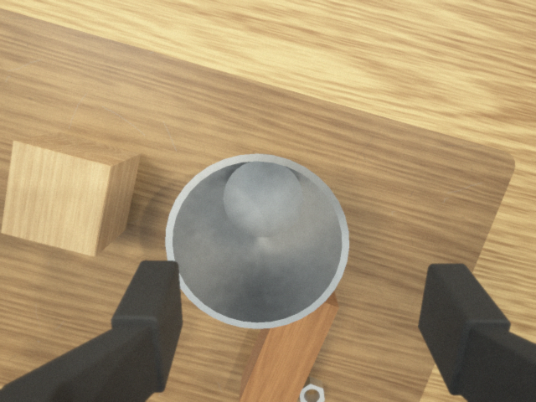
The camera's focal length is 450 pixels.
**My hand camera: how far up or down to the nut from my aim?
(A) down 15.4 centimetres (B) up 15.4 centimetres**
A

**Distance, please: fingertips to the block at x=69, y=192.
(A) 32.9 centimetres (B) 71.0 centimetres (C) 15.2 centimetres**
C

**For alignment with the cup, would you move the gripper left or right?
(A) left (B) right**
A

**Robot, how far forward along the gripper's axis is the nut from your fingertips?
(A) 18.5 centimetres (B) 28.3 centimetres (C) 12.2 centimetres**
C

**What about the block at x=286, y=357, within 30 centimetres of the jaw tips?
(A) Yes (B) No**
A

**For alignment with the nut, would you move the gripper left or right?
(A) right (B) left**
A

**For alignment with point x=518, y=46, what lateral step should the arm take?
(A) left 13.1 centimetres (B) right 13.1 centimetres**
B

